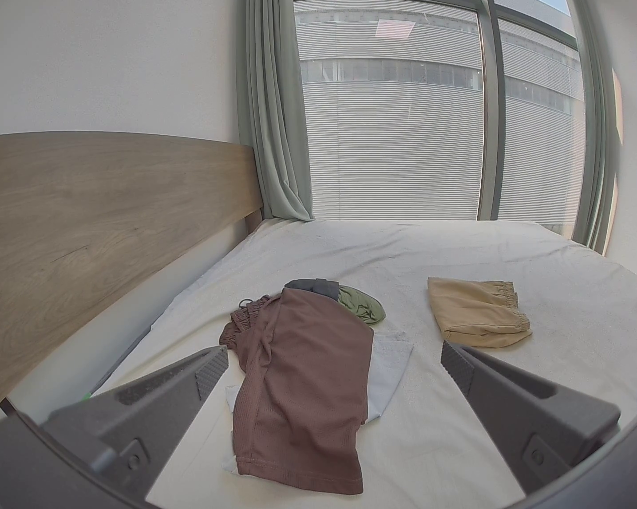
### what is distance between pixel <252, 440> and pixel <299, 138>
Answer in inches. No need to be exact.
roughly 54 in

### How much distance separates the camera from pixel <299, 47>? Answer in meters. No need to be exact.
roughly 1.15 m

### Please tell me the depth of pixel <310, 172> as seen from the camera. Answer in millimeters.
roughly 1354 mm

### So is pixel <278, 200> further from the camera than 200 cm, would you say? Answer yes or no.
no

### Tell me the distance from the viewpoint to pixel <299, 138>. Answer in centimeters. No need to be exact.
roughly 125 cm

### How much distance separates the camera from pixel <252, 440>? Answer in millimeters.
roughly 253 mm

